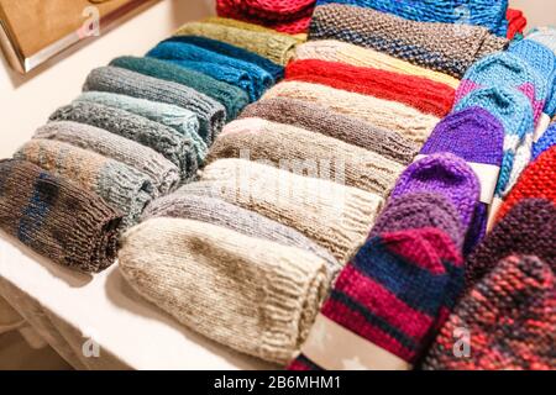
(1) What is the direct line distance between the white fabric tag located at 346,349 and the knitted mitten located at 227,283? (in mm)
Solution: It comes to 143 mm.
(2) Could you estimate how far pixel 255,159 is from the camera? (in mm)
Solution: Estimated at 902 mm.
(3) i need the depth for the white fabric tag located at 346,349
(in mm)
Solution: I'd say 717 mm.
